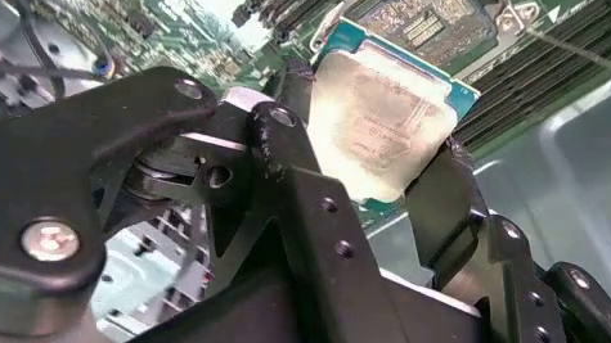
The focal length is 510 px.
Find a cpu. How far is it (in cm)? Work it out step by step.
Pixel: (377, 126)
Edge pixels: (311, 85), (433, 155)
Size in the image = √((433 − 311)² + (155 − 85)²) = 141 px
True size ≈ 4.1 cm
Depth = focal length × true size / size in the image = 510 × 4.1 / 141 = 14.8 cm
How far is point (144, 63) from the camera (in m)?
0.28
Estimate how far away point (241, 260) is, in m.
0.10
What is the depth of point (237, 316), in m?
0.07
